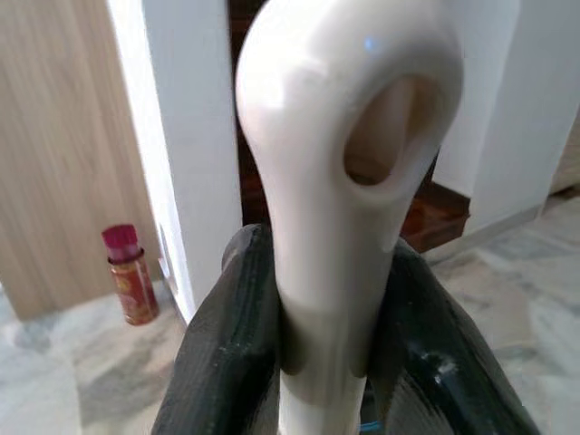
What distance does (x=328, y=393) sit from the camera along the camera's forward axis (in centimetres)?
7.8

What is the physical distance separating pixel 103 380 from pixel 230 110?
2.454 ft

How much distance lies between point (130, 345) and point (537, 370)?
3.541 ft

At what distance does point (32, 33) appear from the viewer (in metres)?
0.87

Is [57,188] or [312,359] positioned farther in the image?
[57,188]

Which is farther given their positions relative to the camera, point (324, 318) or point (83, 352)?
point (83, 352)

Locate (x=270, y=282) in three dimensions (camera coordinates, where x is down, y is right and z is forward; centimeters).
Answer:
(1.1, -0.4, 6.5)

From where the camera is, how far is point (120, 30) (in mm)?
826

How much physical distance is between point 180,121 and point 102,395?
69.2 cm

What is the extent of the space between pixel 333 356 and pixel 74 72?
1103mm

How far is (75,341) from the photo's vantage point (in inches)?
41.56

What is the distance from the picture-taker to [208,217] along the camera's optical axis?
829 millimetres

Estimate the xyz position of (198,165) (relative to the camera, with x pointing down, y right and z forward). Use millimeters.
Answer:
(-107, -196, 773)

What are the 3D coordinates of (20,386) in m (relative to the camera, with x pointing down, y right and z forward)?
(0.426, -0.683, 0.928)

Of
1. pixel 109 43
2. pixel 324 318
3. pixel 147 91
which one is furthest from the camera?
pixel 109 43

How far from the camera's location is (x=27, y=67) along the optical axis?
34.98 inches

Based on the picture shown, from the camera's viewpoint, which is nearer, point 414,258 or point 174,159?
point 414,258

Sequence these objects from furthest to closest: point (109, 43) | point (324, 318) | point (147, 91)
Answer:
point (109, 43), point (147, 91), point (324, 318)

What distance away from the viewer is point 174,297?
110.4cm

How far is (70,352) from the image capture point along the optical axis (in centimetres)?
101.9

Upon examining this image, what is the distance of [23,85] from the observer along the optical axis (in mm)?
898

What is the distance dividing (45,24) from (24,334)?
2.791 ft

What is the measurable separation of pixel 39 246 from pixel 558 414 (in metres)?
1.39
